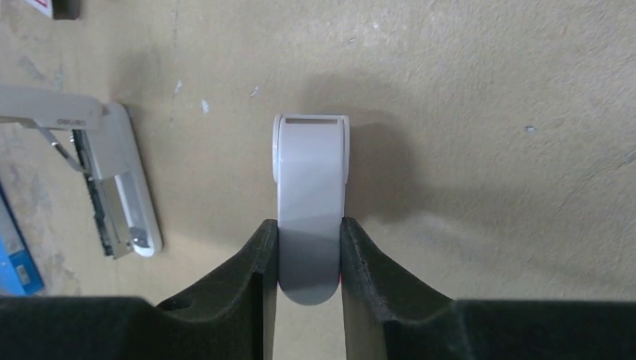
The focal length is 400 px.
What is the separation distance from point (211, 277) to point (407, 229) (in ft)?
0.321

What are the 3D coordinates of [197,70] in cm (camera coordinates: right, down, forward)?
(-6.2, -5.6, 20.6)

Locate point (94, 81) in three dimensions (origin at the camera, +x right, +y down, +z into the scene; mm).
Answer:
(-147, -65, 262)

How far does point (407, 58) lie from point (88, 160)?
0.650 ft

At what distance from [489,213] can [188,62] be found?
0.528 feet

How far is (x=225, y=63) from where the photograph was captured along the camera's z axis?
19.3 centimetres

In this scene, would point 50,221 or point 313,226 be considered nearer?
point 313,226

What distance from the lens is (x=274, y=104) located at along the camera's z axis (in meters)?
0.185

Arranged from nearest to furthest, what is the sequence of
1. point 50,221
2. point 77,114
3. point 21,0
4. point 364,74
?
1. point 364,74
2. point 77,114
3. point 21,0
4. point 50,221

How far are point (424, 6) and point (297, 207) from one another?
0.080 meters

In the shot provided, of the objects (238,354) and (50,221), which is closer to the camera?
(238,354)

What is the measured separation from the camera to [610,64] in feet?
0.372

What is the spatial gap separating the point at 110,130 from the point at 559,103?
23.3cm

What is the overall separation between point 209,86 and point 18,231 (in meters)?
0.380

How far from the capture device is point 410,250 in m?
0.168

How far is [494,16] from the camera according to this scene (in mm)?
126

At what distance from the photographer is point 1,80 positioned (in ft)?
1.126

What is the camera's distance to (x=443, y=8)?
13.3 cm

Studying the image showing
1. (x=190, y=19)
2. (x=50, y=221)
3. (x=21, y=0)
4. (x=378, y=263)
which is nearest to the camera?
(x=378, y=263)

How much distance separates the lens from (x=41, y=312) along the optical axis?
0.033 metres

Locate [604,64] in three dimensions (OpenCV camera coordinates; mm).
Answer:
(81, -33, 114)

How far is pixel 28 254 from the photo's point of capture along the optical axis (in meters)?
0.444

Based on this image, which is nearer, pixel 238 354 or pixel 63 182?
pixel 238 354
